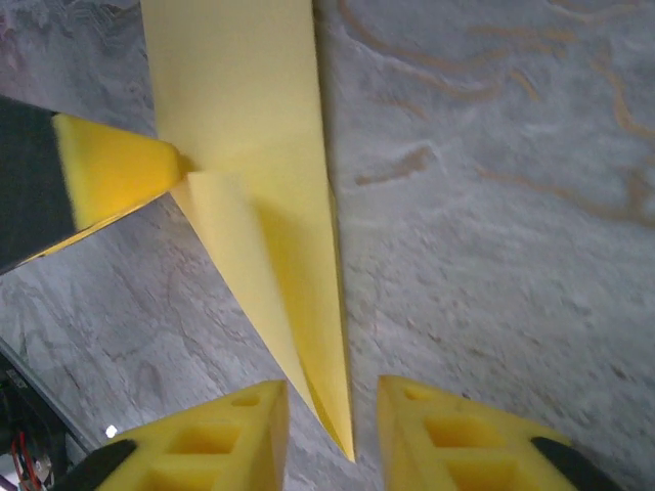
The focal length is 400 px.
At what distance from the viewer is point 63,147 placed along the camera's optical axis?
11.9 cm

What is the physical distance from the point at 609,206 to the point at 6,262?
0.524 feet

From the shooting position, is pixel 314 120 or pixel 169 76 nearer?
pixel 314 120

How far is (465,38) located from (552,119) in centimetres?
2.8

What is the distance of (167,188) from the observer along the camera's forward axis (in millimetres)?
146

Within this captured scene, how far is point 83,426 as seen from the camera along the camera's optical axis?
11.40 inches

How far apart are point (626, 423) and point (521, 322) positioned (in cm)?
2.7

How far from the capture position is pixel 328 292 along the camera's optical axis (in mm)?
124

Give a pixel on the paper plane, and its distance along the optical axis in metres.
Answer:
[256,174], 0.138 metres

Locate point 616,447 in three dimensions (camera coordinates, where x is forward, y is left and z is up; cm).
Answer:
(8.3, -6.0, -4.2)

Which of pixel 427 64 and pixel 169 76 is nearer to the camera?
pixel 427 64

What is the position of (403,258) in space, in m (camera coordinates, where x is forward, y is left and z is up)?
(0.108, -0.020, -0.003)

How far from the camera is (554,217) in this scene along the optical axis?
85 millimetres

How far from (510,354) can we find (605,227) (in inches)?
1.39

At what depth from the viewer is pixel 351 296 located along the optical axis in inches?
4.76

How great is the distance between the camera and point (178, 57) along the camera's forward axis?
0.158 m

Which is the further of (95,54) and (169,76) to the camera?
(95,54)

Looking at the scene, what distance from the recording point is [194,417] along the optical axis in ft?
0.234
